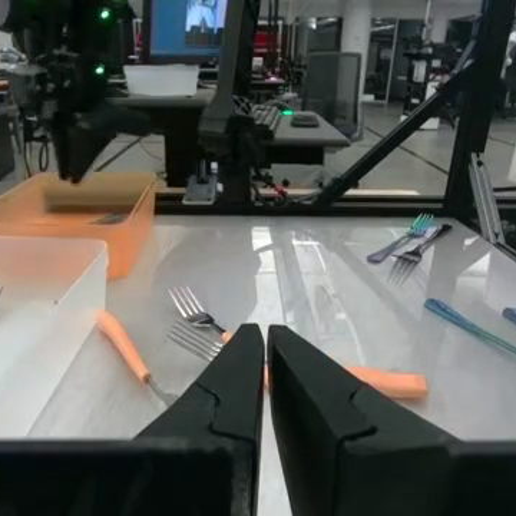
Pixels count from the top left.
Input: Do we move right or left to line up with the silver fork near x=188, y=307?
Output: Left
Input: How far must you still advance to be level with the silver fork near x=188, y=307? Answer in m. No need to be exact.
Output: Roughly 0.35 m
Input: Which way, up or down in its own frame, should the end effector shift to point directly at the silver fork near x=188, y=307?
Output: Down
